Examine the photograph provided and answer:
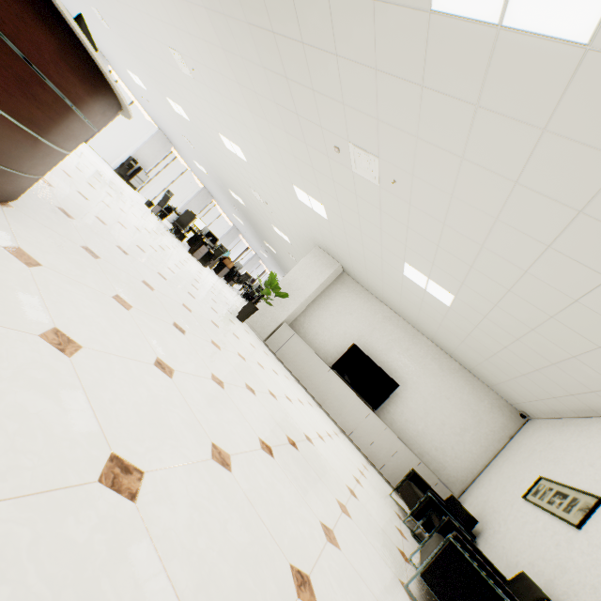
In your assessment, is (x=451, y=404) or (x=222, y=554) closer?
(x=222, y=554)

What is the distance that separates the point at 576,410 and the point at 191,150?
14391 millimetres

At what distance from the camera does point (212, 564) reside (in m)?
1.14

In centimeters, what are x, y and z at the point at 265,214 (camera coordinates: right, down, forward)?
(-128, -313, 1095)

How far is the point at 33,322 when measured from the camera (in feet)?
4.61

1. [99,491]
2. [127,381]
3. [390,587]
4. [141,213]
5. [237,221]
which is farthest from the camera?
[237,221]

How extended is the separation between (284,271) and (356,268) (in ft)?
41.7

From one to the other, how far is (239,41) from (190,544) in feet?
17.2

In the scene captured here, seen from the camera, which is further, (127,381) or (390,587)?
(390,587)

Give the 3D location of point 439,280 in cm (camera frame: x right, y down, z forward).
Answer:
(219, -32, 471)

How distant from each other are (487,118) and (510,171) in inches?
18.6

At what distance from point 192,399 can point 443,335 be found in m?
5.74

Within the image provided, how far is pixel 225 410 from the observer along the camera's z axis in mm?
2402

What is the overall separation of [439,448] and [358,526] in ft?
15.1

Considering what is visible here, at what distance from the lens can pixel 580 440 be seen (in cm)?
411

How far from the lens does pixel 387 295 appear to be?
7.24 meters

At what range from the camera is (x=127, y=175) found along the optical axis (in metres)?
14.6

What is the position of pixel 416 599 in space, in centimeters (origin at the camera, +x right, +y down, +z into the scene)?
(94, 242, 243)

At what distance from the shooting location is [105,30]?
871cm

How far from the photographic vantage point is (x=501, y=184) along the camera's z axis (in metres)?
2.61

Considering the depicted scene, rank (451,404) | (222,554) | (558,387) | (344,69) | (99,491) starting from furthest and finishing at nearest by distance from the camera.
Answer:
(451,404) → (558,387) → (344,69) → (222,554) → (99,491)

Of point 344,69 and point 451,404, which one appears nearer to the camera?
point 344,69

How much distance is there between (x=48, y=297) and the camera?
1.67 meters
